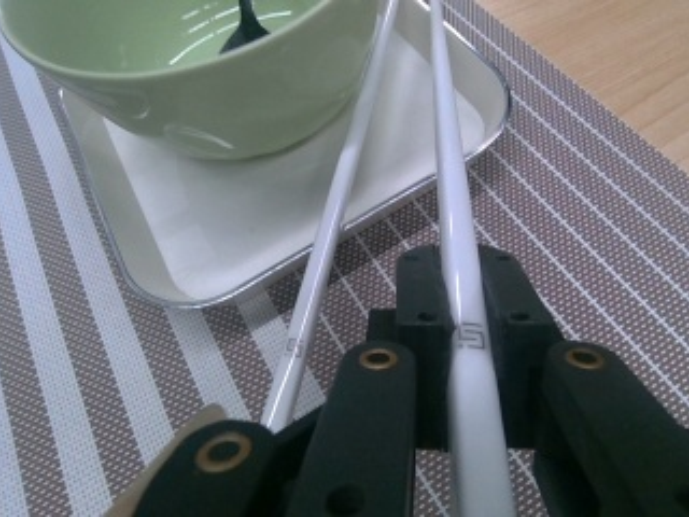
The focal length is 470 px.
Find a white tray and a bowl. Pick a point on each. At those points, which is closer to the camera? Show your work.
White tray: at (209, 220), depth: about 17.7 cm
Bowl: at (235, 102), depth: about 13.5 cm
Compare the depths: 13.5 < 17.7
Closer: bowl
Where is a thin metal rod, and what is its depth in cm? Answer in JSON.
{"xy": [472, 393], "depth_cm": 7.4}
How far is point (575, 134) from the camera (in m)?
0.186
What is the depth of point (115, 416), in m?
0.149
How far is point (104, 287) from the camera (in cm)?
17.1
